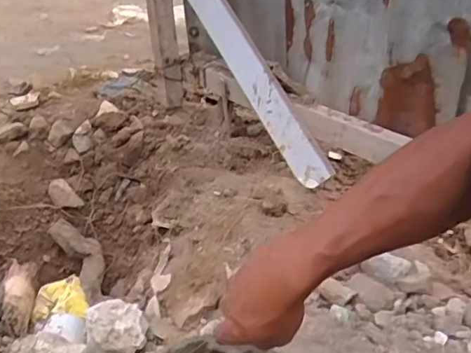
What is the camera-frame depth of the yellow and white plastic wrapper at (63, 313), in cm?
94.2
